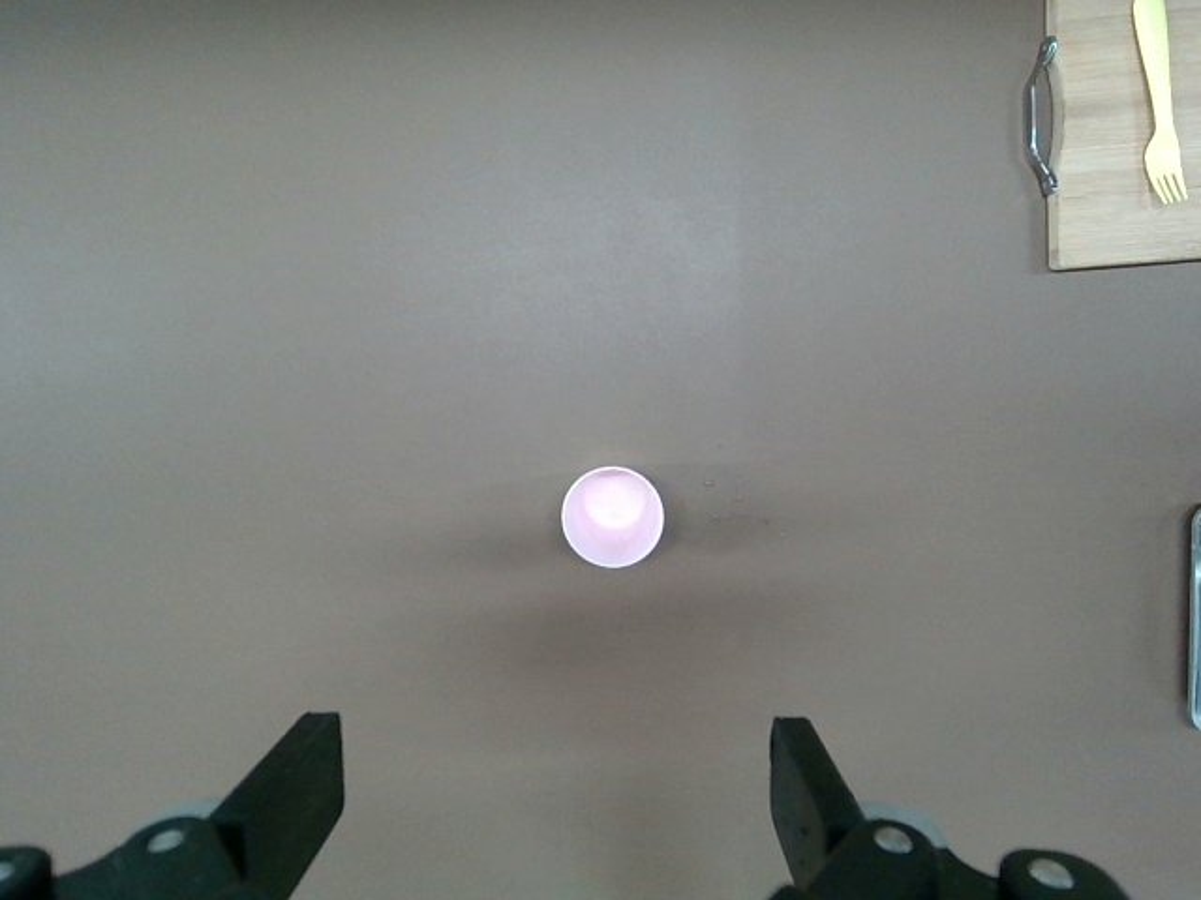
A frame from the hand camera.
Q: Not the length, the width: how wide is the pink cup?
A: The pink cup has a width of 8.0 centimeters.
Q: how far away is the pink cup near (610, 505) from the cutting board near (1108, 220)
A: The cutting board near (1108, 220) and the pink cup near (610, 505) sit about 45.6 centimeters from each other.
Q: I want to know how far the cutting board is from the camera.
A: As far as I can tell, the cutting board is 57.2 centimeters from the camera.
